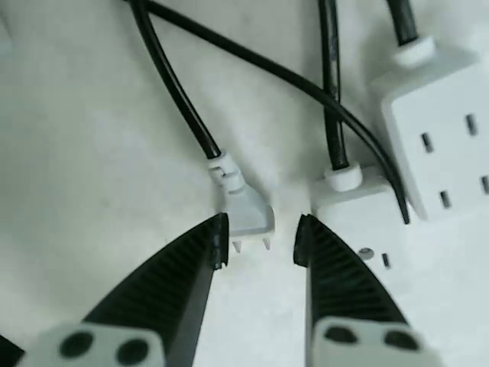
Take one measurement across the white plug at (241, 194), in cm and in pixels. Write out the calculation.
Physical span ≈ 3.4 cm
Endpoints: (230, 155), (255, 238)
Apparent span = √((255 - 230)² + (238 - 155)²) = 87 px
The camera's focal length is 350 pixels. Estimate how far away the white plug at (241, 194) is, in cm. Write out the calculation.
Distance = focal length · physical span / apparent span = 350 · 3.4 / 87 = 13.7 cm
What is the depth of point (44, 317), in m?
0.19
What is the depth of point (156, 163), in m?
0.13
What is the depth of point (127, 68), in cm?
11.6
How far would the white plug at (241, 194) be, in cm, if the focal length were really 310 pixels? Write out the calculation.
Distance = focal length · physical span / apparent span = 310 · 3.4 / 87 = 12.1 cm
